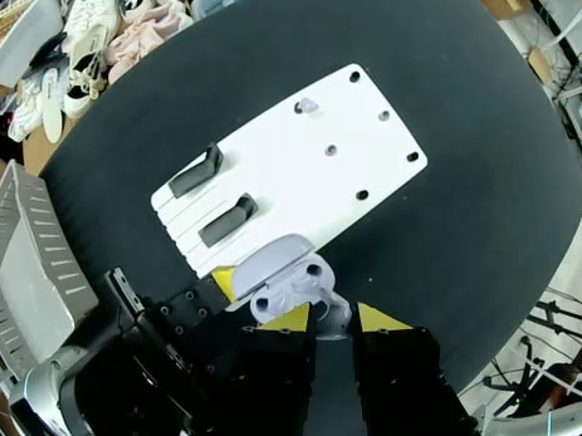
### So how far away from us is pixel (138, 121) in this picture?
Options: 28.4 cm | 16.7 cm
28.4 cm

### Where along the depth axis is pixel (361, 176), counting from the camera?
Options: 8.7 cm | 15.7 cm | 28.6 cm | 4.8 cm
28.6 cm

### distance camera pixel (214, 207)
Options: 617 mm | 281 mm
281 mm

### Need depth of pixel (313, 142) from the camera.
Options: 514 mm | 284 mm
284 mm

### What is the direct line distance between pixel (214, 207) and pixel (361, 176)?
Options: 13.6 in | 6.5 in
6.5 in

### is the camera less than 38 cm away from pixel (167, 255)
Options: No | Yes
Yes

